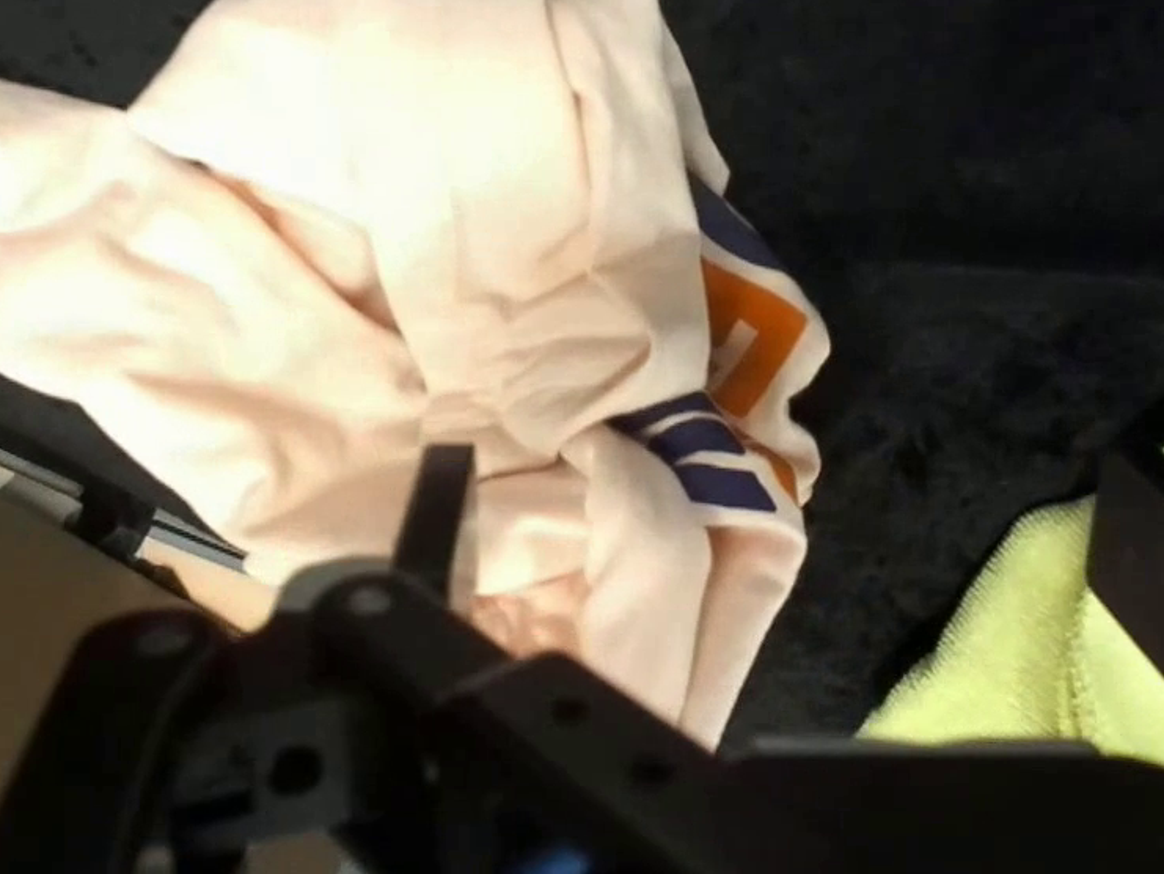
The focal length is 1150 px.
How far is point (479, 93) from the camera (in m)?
0.244
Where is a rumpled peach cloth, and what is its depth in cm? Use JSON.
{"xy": [395, 272], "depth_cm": 26.3}
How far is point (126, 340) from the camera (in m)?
0.279
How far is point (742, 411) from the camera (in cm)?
26.6
